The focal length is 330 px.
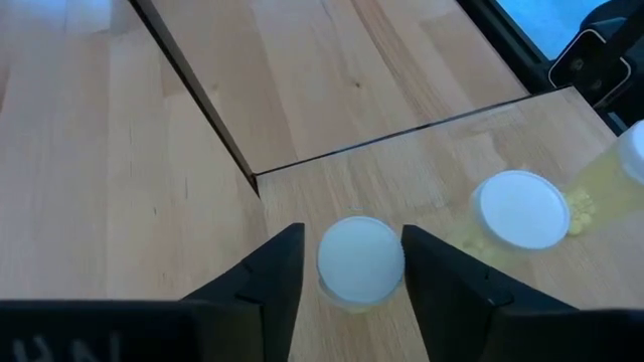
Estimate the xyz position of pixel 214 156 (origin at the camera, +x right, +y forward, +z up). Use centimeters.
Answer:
(-8.4, 24.9, 2.1)

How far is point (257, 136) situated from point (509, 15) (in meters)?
0.25

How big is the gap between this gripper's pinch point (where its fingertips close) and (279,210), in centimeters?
7.4

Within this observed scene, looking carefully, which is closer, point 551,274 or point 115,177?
point 551,274

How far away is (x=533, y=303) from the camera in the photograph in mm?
58

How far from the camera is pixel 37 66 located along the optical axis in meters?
0.31

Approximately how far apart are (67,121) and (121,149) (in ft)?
0.21

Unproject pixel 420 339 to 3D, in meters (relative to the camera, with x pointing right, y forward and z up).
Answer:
(0.042, 0.142, -0.068)

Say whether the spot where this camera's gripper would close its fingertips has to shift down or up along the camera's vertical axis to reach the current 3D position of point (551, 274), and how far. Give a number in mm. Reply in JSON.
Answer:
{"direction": "down", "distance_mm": 23}

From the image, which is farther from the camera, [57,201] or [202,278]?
[57,201]

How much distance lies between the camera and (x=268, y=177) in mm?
184

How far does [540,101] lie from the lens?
193 millimetres

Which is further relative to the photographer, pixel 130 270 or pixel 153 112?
pixel 153 112

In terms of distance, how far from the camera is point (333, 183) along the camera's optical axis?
0.18 meters

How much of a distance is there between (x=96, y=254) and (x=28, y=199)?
8.1 cm

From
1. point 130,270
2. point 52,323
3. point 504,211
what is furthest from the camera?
point 130,270

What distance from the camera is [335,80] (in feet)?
0.90

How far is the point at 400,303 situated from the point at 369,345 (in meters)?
0.02

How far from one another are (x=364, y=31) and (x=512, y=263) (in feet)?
0.78

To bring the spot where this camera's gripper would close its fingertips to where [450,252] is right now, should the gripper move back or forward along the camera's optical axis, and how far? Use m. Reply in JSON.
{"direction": "back", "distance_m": 0.029}

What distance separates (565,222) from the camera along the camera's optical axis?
0.10m

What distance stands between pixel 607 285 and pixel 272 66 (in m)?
0.27

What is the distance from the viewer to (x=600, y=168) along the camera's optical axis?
0.12 meters

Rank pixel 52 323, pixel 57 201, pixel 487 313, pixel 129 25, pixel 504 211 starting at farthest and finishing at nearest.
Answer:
pixel 129 25
pixel 57 201
pixel 504 211
pixel 487 313
pixel 52 323

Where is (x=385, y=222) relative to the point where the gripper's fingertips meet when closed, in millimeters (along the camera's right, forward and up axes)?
(21, 57, -1)

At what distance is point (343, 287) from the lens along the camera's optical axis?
9.4 cm

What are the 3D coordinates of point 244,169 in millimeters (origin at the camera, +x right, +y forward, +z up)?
(-42, 170, 8)
